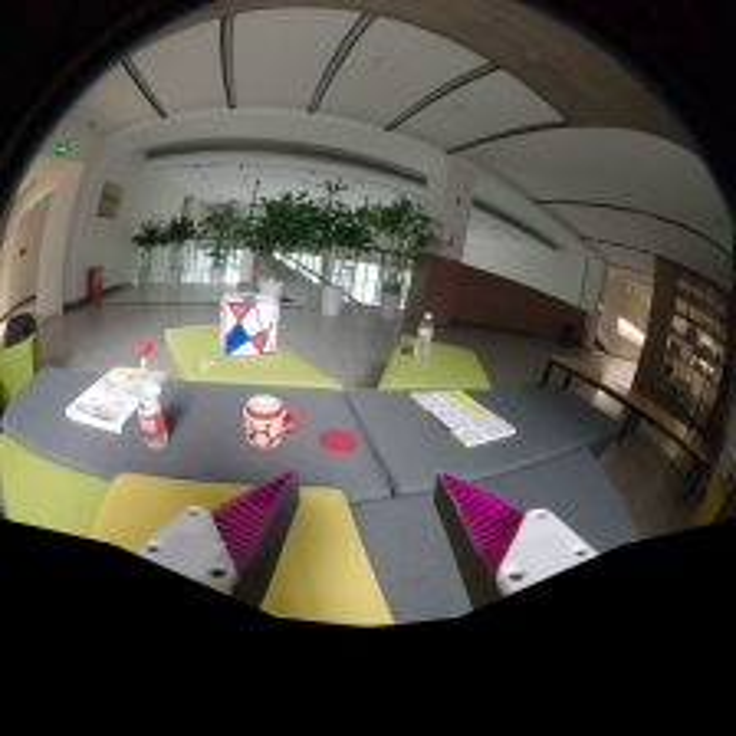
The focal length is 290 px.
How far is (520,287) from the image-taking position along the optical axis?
539.9cm

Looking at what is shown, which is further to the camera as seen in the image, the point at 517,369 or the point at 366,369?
the point at 517,369

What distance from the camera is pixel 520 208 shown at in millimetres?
5229

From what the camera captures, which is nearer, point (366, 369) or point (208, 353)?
point (208, 353)

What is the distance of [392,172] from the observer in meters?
5.204

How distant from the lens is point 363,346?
2.911 meters

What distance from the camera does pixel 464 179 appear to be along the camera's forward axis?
395.9cm

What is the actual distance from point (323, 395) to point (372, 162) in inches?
232.58

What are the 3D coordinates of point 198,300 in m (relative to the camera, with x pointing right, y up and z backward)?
(-2.666, 1.043, -3.860)

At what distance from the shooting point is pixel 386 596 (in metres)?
0.304

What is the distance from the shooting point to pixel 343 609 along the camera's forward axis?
10.11 inches

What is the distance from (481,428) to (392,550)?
0.525 metres

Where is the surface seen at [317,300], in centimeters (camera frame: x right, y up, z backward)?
(-98.3, 126.7, -533.4)

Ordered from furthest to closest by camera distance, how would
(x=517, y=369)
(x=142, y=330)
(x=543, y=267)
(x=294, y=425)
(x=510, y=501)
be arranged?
(x=543, y=267)
(x=517, y=369)
(x=142, y=330)
(x=294, y=425)
(x=510, y=501)

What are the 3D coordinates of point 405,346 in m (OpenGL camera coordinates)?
(0.206, 0.114, -1.589)

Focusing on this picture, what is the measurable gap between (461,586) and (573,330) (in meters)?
8.472

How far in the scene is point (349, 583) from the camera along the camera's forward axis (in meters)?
0.298

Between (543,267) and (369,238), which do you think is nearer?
(369,238)

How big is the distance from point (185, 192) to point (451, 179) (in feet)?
24.657

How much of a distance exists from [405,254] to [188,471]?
4373 millimetres

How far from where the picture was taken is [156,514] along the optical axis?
0.997 feet

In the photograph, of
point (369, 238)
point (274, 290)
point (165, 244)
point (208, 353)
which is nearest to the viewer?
point (208, 353)

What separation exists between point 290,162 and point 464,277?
432.9cm
